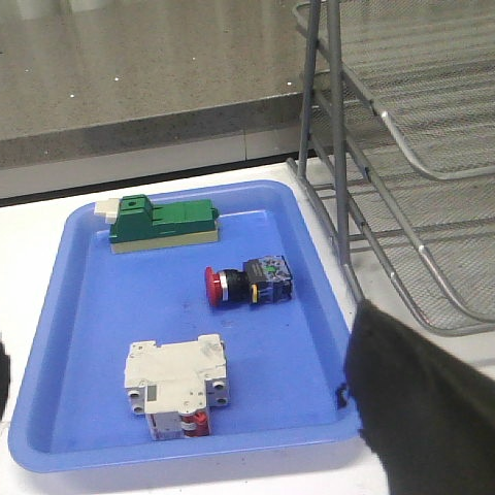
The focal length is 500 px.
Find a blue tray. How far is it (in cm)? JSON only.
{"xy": [109, 301], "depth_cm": 49.8}
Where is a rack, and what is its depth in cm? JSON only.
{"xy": [389, 52], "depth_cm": 50.9}
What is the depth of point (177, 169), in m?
0.67
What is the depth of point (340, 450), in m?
0.35
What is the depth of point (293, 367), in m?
0.41
